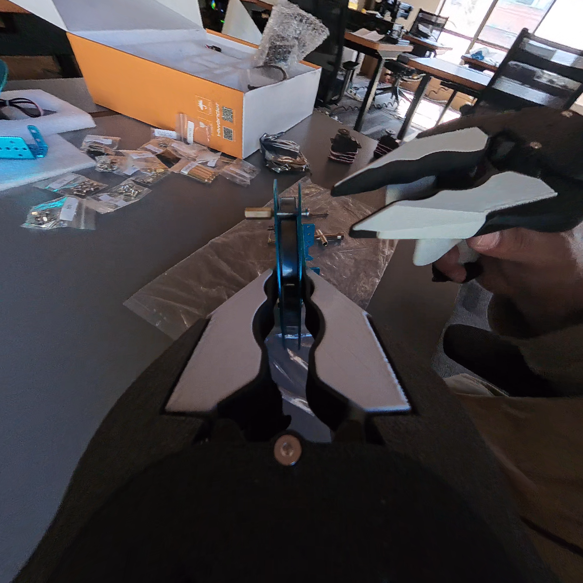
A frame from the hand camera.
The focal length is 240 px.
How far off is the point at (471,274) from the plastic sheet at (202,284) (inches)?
9.5 inches
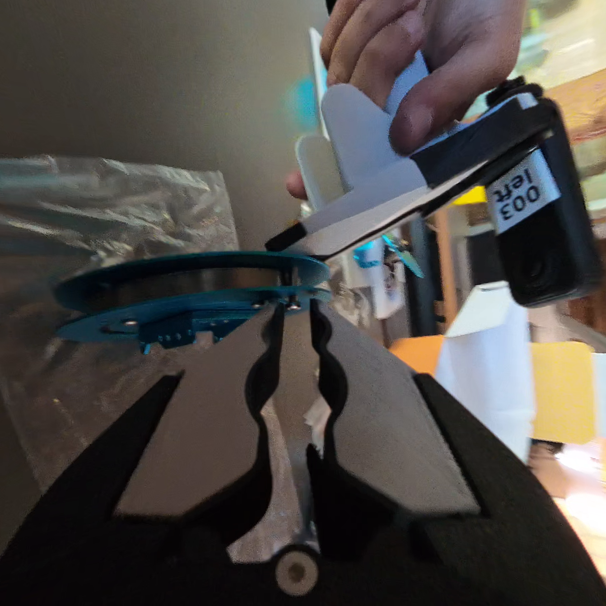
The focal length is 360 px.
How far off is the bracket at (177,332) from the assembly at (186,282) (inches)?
1.1 inches
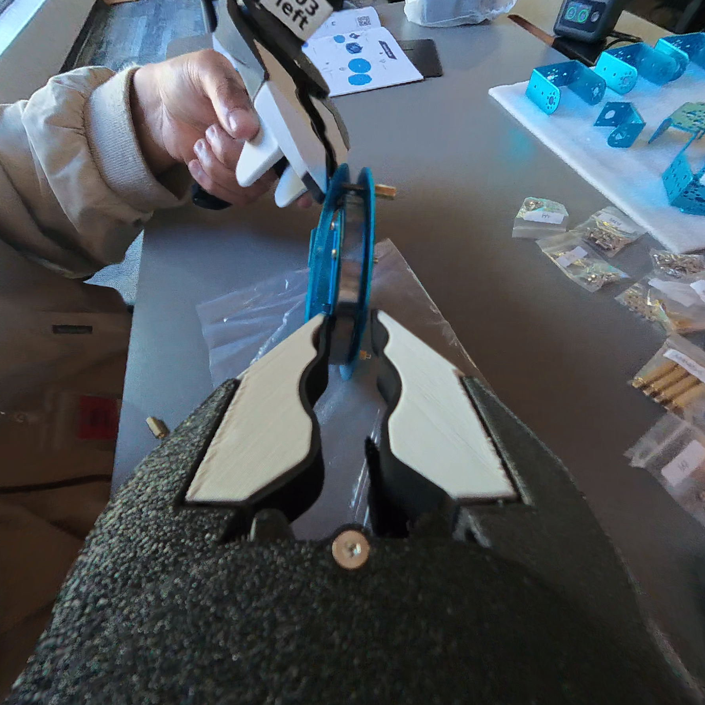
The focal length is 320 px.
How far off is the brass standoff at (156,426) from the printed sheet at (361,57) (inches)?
22.8 inches
